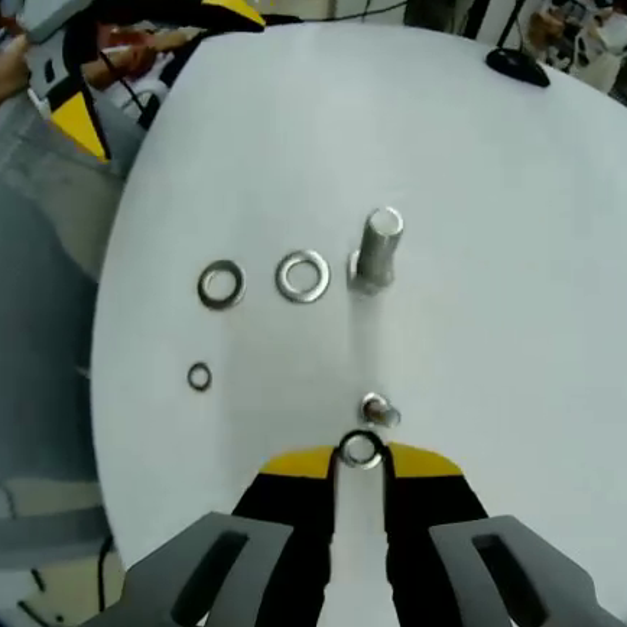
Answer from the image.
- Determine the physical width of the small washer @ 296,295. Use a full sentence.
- A grasp on the small washer @ 296,295 requires a jaw opening of about 3.5cm.
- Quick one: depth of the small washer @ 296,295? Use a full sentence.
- The depth at the small washer @ 296,295 is 19.5cm.
